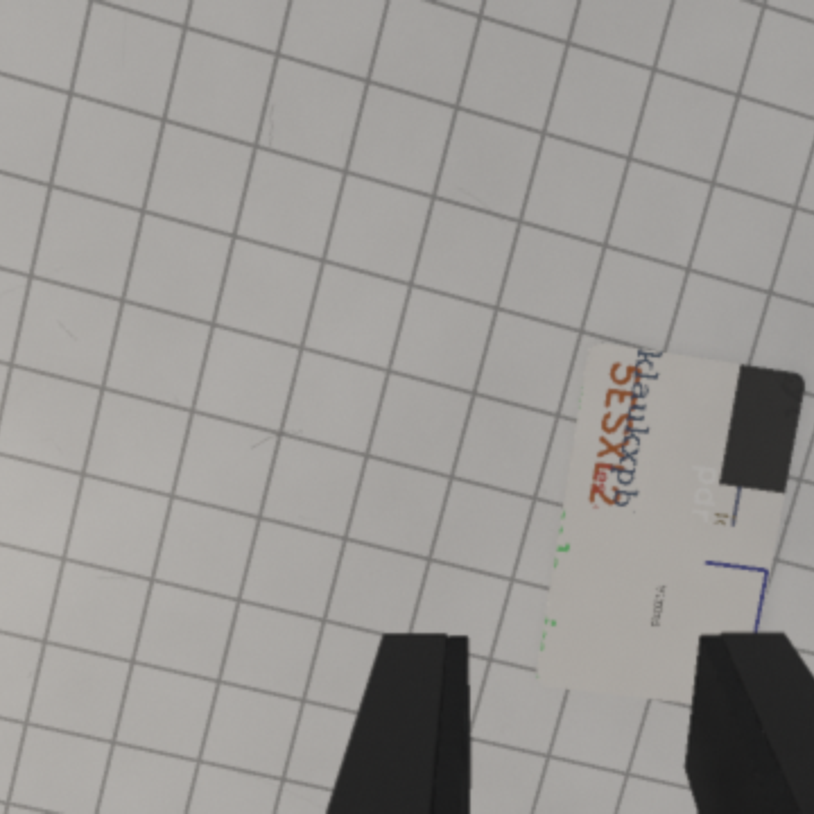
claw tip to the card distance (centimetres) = 9.9
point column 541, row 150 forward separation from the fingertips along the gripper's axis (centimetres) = 11.2
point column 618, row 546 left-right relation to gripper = right
